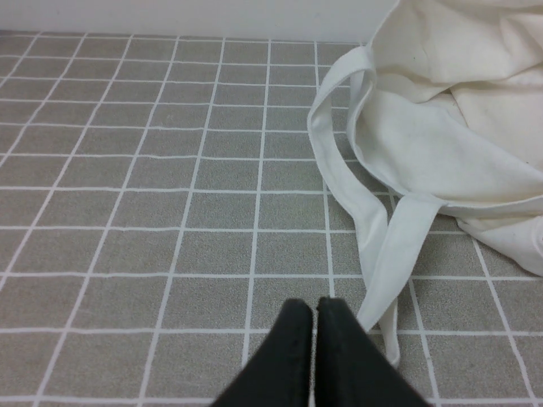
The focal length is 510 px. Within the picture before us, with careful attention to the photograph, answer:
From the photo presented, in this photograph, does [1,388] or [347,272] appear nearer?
[1,388]

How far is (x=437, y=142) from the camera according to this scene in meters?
0.318

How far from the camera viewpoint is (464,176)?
305 millimetres

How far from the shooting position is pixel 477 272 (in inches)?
11.89

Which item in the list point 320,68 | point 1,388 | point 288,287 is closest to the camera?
point 1,388

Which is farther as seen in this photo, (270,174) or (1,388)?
(270,174)

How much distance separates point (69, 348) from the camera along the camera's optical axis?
0.262 metres

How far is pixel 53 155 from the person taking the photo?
15.00 inches

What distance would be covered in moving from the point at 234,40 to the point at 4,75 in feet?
0.703

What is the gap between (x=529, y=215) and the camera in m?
0.289

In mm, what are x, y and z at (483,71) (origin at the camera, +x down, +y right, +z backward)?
(-109, 174, -413)

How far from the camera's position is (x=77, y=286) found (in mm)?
291

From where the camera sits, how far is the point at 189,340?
0.265 meters

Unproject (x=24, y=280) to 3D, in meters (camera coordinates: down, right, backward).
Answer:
(0.043, -0.137, -0.294)

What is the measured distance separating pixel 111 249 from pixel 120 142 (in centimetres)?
11.2

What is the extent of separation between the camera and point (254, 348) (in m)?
0.262

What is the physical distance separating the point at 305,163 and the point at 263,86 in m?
0.119

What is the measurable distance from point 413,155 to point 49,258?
232 mm

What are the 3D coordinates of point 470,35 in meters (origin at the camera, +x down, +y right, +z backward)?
(-0.134, 0.159, -0.402)

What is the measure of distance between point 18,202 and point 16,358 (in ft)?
0.396

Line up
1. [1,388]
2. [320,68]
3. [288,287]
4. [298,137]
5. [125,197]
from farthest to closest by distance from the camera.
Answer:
[320,68]
[298,137]
[125,197]
[288,287]
[1,388]

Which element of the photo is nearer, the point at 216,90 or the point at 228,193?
the point at 228,193

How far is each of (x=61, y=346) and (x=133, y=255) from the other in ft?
0.216
